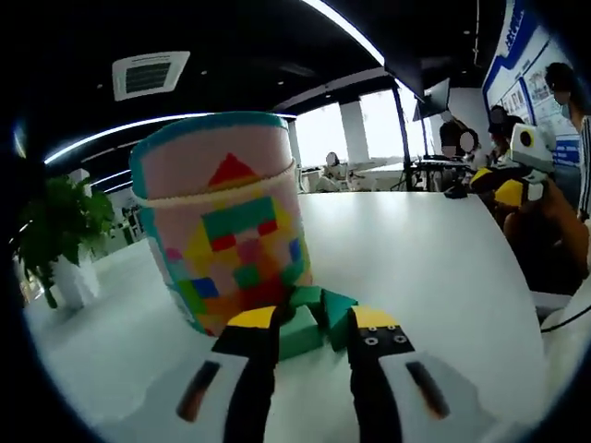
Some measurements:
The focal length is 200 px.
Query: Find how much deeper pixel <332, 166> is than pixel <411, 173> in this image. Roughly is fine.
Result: 2.4 metres
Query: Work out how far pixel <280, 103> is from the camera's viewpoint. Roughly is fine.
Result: 4.4 metres
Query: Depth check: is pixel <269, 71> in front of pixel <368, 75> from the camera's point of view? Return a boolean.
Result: true
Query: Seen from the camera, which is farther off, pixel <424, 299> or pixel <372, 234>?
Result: pixel <372, 234>
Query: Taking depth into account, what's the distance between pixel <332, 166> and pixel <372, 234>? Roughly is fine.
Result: 3.2 metres
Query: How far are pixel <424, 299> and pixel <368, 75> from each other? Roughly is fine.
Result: 4.5 metres
